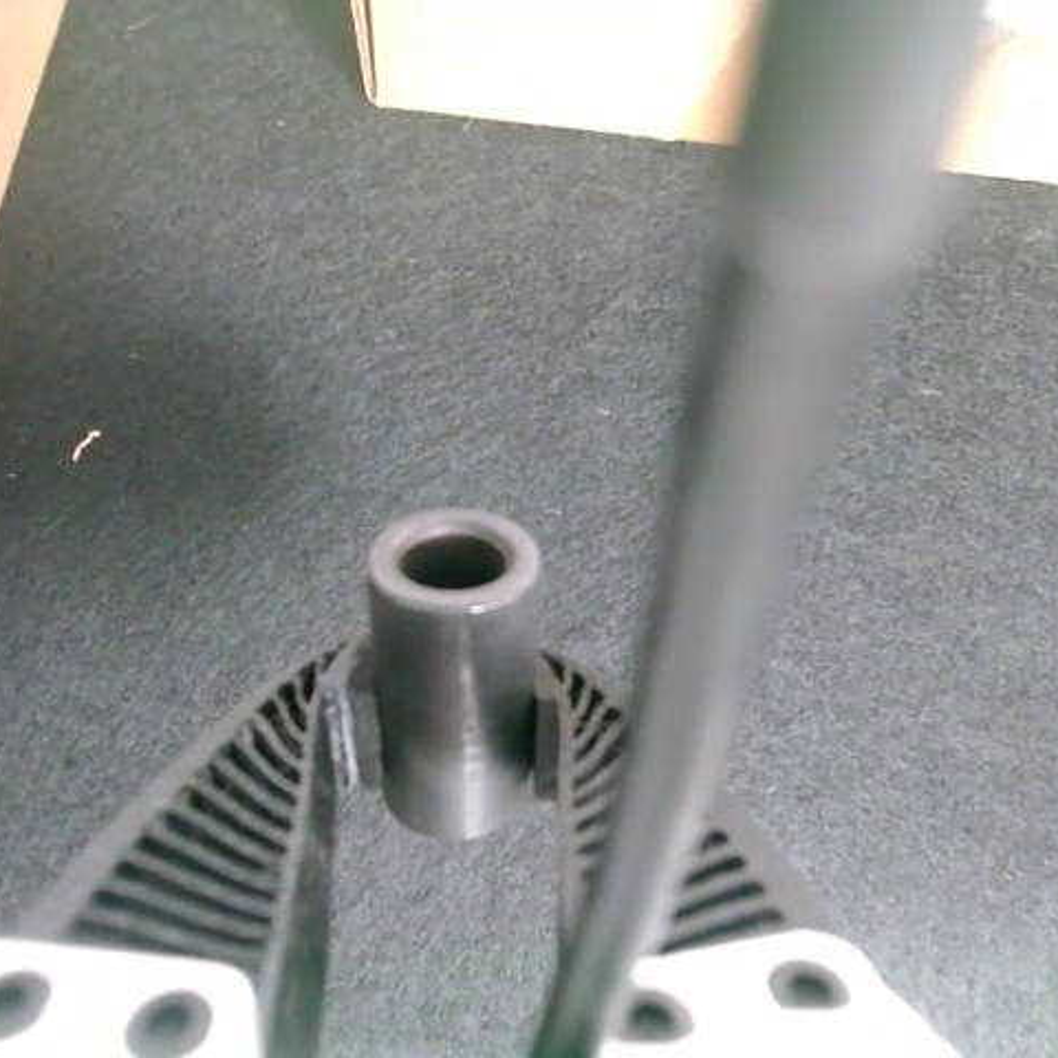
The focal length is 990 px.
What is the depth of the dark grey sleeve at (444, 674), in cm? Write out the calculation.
True span ≈ 1.9 cm
Opposite edges: (373, 674), (534, 674)
Span in pixels = 534 − 373 = 161 px
Depth = focal length × true span ÷ span in pixels = 990 × 1.9 ÷ 161 = 11.7 cm
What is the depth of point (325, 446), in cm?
20.0
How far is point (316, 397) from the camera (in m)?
0.20
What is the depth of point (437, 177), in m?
0.21
